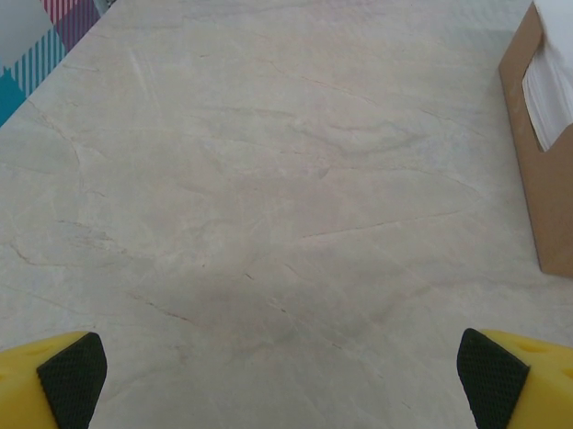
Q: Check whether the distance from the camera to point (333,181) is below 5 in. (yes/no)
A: no
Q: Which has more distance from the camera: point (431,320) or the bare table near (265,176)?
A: the bare table near (265,176)
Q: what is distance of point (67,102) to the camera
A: 11.6 in
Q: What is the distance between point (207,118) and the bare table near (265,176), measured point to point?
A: 3.0 in
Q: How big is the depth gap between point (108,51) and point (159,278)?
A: 5.4 in
